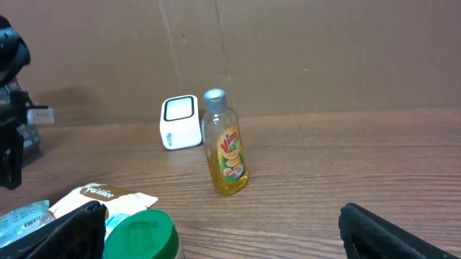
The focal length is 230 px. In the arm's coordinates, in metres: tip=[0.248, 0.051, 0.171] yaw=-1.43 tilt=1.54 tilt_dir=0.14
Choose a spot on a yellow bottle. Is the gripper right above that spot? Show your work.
Yellow bottle: pixel (226, 155)
Spot straight below the gripper: below the picture
Offset right in the picture ~ -0.020 m
Offset up in the picture ~ 0.220 m
Picture right, in the arm's axes = (cos(yaw), sin(yaw)) = (cos(-1.43), sin(-1.43)) = (0.140, -0.990)
Picture up, in the arm's axes = (-sin(yaw), cos(yaw)) = (0.990, 0.140)
Move = offset right * picture right + offset up * picture up = -0.020 * (0.140, -0.990) + 0.220 * (0.990, 0.140) = (0.215, 0.051) m
Goal = tip + move = (0.248, 0.051) + (0.215, 0.051) = (0.463, 0.102) m
Length of the move = sqrt(0.215**2 + 0.051**2) = 0.221 m
Lined up (within 0.02 m)? 0.221 >= 0.02, so no
